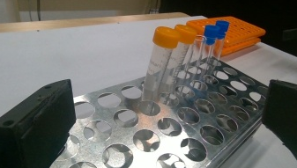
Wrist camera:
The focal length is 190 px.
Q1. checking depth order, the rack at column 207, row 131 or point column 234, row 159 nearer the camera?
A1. rack at column 207, row 131

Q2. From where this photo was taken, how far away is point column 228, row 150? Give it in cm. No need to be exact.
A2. 15

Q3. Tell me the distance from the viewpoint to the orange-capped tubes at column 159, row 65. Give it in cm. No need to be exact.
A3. 17

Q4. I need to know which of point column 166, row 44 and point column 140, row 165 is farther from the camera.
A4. point column 166, row 44

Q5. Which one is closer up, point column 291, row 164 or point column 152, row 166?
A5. point column 152, row 166

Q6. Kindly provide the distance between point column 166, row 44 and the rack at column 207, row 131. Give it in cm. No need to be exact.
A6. 8

